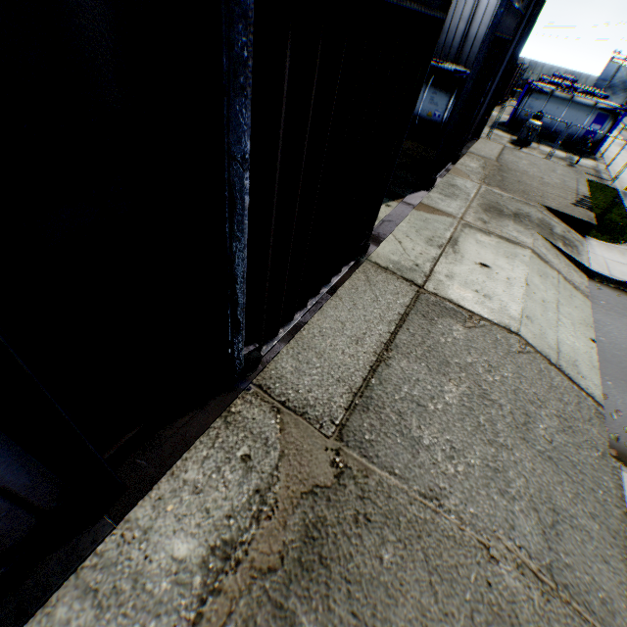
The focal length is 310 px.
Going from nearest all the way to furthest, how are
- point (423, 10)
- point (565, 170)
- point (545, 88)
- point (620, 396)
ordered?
1. point (423, 10)
2. point (620, 396)
3. point (565, 170)
4. point (545, 88)

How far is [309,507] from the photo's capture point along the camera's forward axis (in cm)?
378

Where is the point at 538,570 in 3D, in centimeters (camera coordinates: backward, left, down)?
(-387, -277, 317)

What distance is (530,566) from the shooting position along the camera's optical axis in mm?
3861

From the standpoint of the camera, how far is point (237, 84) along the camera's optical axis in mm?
2178

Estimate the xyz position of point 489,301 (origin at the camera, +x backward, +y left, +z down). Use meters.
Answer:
(-7.39, -4.14, -0.29)

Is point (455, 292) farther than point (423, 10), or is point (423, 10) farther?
point (455, 292)

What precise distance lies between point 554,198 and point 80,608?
18.1 metres

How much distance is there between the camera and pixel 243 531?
3504 mm

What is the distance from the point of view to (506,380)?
18.9 ft

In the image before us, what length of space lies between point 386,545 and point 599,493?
12.8ft

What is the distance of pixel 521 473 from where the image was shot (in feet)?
15.2

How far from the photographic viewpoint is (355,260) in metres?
7.42

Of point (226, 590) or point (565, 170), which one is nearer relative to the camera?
point (226, 590)

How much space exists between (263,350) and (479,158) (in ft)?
54.1

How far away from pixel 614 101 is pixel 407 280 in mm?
75833

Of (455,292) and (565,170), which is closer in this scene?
(455,292)

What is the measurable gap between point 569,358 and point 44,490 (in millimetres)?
9293

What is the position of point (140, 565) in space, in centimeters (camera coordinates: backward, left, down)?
(-316, 174, 254)

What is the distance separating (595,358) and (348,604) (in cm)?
814

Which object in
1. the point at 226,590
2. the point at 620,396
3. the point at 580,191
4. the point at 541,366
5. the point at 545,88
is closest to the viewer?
the point at 226,590

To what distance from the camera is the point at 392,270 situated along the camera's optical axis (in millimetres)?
7566

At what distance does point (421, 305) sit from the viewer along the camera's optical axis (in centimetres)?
685
